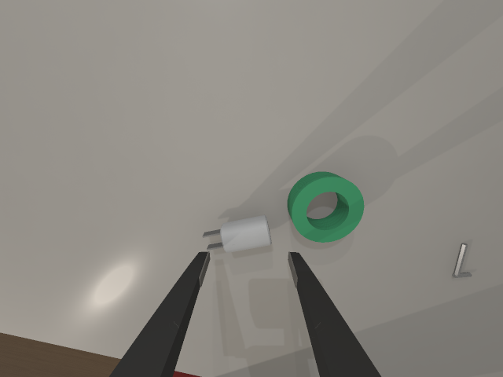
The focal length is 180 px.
Quick sanity check: is the roll of tape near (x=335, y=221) closer than 30 mm to the end effector tips? Yes or no?
no

distance left right from fingers to the hex key? (in millimetres)
198 mm right

Camera-to-hex key range? (in millimetres)
~166 mm

How far forward is pixel (x=423, y=340), measured from the fingertips along where the gripper points? (in millimetres)
~21 mm

how much sideways and how much vertical for the gripper to target pixel (x=178, y=150)
(in millimetres)
56 mm left; 78 mm up

